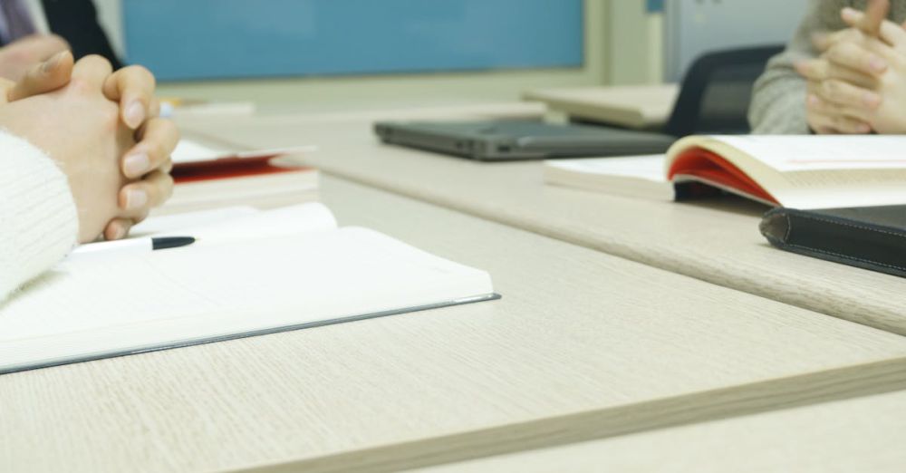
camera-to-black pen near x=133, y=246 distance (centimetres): 92
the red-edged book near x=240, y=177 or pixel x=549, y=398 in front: pixel x=549, y=398
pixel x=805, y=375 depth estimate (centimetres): 72
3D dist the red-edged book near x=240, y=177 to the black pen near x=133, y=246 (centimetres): 18
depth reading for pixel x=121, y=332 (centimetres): 76
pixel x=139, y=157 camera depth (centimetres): 96
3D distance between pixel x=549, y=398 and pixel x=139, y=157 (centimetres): 37
